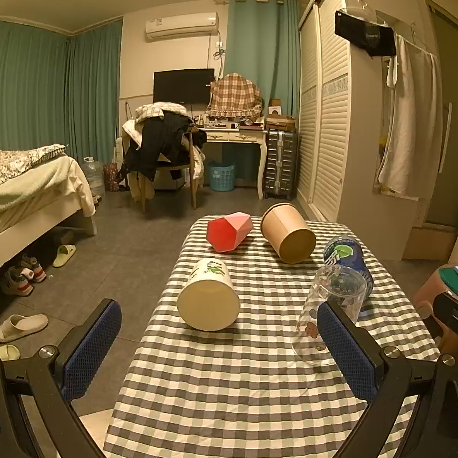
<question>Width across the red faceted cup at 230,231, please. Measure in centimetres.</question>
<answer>6.2 centimetres wide.</answer>
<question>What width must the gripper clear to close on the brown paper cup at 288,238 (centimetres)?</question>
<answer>It measures about 7.5 centimetres.</answer>
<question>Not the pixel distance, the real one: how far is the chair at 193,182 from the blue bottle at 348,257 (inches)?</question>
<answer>I'd say 71.1 inches.</answer>
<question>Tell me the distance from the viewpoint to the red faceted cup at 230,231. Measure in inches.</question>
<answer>The camera is 16.7 inches from the red faceted cup at 230,231.</answer>
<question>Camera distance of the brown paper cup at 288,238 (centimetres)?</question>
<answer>Maybe 38.6 centimetres.</answer>
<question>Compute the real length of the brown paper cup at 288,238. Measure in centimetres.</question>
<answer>Roughly 11.8 centimetres.</answer>
